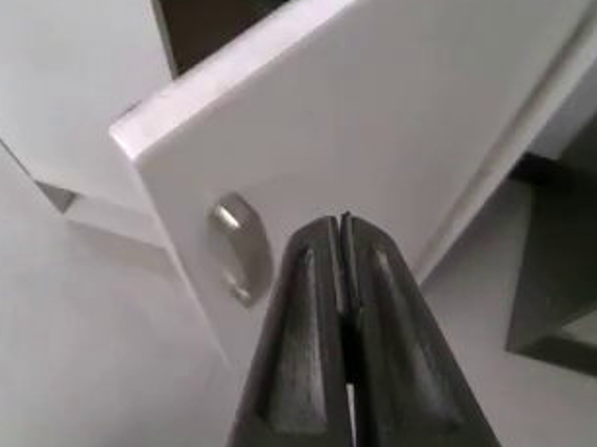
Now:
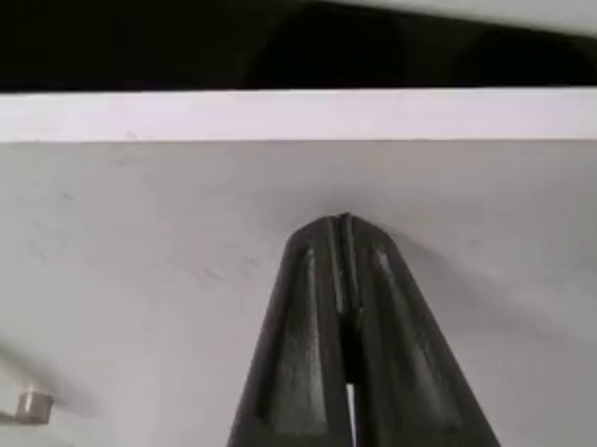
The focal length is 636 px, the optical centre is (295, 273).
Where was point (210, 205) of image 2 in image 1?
out of view
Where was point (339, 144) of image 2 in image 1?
out of view
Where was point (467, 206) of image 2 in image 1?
out of view
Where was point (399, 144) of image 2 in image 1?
out of view
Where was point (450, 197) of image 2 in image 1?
out of view
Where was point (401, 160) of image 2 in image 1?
out of view
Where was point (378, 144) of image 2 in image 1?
out of view
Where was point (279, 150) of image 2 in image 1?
out of view
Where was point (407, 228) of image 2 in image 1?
out of view
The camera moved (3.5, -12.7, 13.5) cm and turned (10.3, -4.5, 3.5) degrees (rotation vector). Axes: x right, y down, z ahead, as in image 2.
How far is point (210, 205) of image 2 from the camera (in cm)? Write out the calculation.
In image 1: out of view, so can't triangulate
Estimated depth ≈ 18.4 cm
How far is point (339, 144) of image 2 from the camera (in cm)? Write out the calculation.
In image 1: out of view, so can't triangulate
Estimated depth ≈ 16.2 cm
